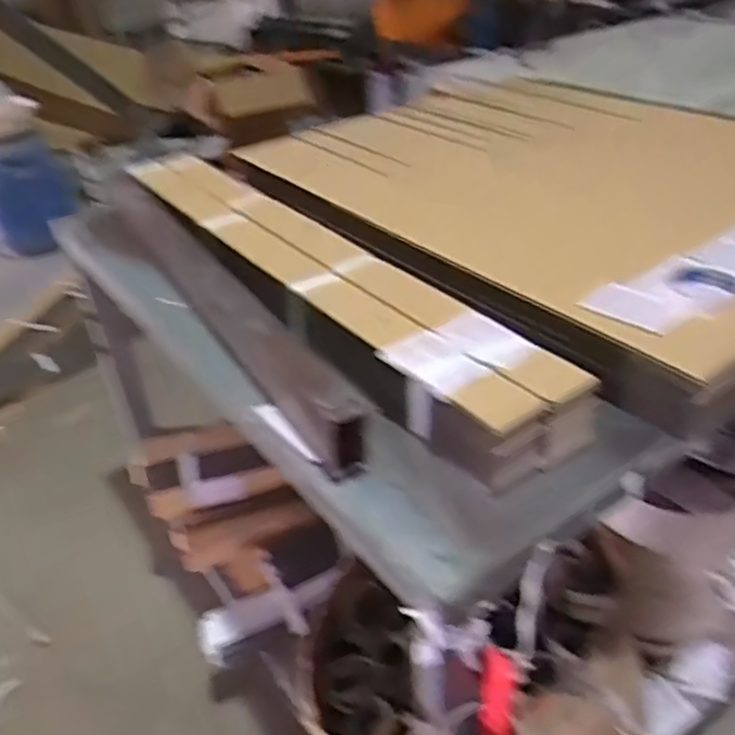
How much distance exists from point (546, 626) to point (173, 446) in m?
0.811

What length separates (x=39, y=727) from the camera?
1387mm

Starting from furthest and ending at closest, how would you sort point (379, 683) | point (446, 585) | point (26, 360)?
point (26, 360) > point (379, 683) > point (446, 585)

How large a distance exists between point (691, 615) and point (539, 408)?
2.549 feet

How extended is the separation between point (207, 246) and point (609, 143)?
2.645 feet

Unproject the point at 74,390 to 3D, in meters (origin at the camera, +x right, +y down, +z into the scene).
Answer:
(-1.021, 0.081, 2.435)

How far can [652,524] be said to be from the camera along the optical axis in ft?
3.934

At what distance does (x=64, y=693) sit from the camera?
56.98 inches

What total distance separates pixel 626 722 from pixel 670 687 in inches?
11.29

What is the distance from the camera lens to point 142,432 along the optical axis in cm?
163.7

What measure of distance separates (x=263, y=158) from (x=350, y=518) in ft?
3.183

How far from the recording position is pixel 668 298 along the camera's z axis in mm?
804

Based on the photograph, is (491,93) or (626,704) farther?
(491,93)

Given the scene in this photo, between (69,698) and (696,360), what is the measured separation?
1386 millimetres

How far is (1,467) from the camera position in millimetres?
2110

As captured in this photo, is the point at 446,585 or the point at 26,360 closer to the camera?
the point at 446,585

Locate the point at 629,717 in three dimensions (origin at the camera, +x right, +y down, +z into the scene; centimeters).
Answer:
(39.4, 52.6, 105.1)

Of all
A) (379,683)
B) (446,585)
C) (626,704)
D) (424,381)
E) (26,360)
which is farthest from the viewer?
(26,360)

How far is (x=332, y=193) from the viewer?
1.456 m

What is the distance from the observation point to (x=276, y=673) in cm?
134.0

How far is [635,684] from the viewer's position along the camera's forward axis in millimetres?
1075

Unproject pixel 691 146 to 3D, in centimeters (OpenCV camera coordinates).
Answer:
(58.5, -39.9, 126.3)

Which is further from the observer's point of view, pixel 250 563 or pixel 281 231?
pixel 250 563
